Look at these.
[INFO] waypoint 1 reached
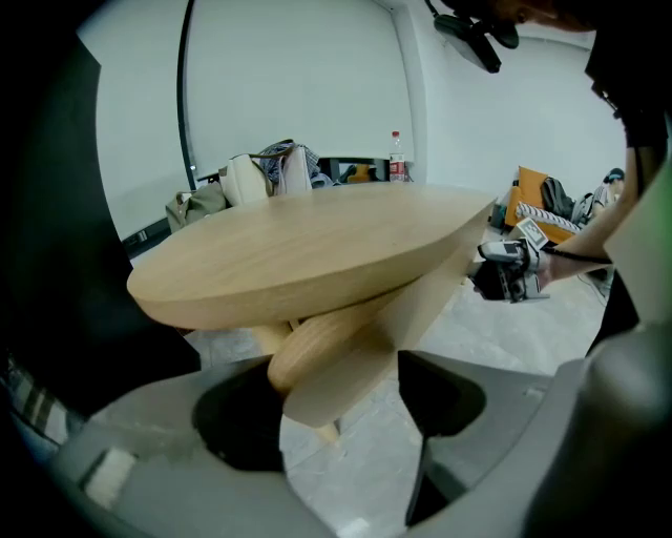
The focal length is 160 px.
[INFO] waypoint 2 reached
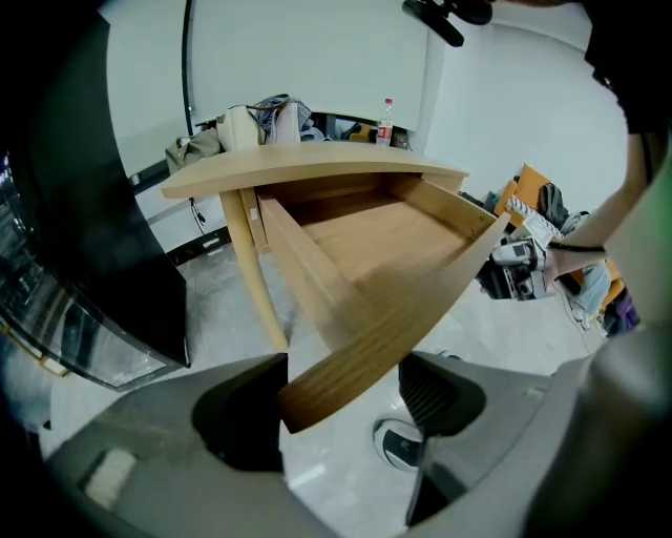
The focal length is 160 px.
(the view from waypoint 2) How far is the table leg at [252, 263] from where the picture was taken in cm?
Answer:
It's 25.6 cm away.
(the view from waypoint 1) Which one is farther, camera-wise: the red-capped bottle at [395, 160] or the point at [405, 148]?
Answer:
The point at [405, 148], it's more distant.
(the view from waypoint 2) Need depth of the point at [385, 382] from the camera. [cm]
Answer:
Depth: 36.9 cm.
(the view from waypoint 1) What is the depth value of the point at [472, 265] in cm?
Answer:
The depth is 27.4 cm.
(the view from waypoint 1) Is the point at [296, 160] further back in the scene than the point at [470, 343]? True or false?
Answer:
True
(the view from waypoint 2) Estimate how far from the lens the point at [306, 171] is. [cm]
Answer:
About 15.1 cm.
